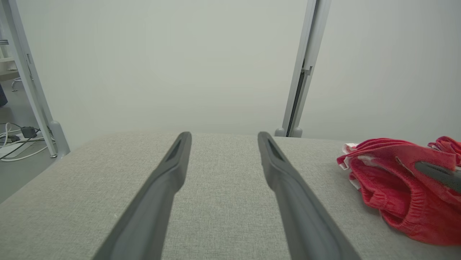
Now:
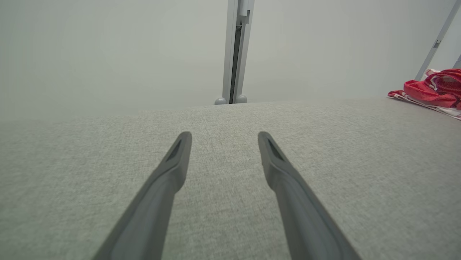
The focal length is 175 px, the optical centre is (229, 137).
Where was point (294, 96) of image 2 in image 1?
[345, 133]
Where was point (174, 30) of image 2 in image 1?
[255, 80]
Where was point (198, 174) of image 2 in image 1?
hidden
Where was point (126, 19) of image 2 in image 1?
[227, 73]
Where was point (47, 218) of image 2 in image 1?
[225, 176]
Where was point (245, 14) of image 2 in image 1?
[307, 69]
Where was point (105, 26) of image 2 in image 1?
[213, 76]
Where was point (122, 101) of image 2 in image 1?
[211, 123]
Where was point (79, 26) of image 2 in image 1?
[198, 76]
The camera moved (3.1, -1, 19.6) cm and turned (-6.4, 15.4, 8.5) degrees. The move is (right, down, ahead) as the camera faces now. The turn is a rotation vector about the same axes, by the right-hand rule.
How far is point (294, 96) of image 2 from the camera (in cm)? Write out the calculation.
Same point in image 1: (345, 133)
Lens distortion: small
Without the rotation = (345, 133) rotated by (6.4, -15.4, -8.5) degrees = (285, 103)
Disparity in x = 285 − 294 = -9 px, too small to triangulate
Estimated depth ≈ 72.6 cm
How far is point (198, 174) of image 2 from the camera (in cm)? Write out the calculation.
Same point in image 1: hidden, so can't triangulate
Estimated depth ≈ 14.0 cm
